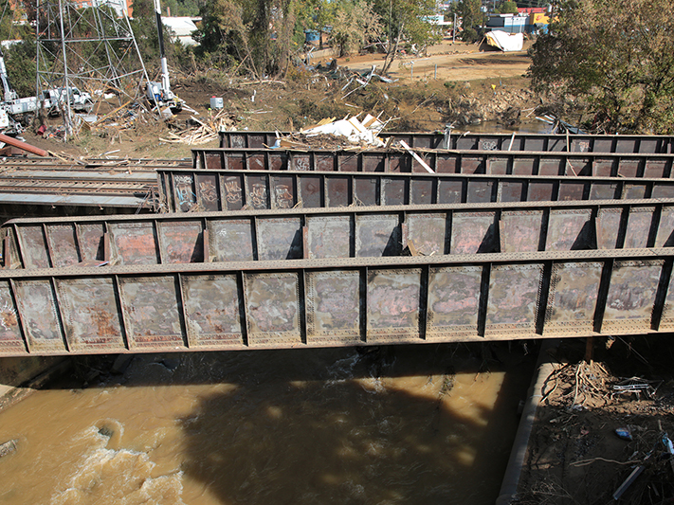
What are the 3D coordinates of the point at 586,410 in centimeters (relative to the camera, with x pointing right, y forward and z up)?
(350, 653, -222)

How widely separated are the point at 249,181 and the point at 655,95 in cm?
1622

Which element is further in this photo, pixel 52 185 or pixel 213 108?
pixel 213 108

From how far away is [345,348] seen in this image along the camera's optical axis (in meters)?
9.39

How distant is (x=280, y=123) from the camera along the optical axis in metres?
25.7

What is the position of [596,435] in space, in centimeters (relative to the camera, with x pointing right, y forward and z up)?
(337, 605, -238)

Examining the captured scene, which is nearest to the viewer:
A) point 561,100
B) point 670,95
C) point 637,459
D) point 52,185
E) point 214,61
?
point 637,459

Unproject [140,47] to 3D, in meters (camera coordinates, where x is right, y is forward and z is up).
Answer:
(-15.58, 36.10, 16.24)

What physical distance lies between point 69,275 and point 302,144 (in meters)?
9.86

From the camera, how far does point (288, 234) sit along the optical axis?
8.88 metres

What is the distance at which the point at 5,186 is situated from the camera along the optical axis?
14.4 metres

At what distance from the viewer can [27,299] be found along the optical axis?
6.47 metres

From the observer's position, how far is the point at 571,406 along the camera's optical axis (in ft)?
21.6

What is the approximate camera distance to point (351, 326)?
21.9 ft

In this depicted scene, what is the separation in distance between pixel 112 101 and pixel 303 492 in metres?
28.6

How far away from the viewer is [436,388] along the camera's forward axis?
7.97 m

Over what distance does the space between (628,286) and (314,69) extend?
3407 centimetres

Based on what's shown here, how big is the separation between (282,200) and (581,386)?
7.91 metres

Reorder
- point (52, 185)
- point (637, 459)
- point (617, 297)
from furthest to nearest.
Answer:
point (52, 185) → point (617, 297) → point (637, 459)

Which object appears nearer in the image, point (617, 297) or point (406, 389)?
point (617, 297)

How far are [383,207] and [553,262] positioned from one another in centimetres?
328

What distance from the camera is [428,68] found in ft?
130

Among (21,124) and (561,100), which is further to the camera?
(561,100)
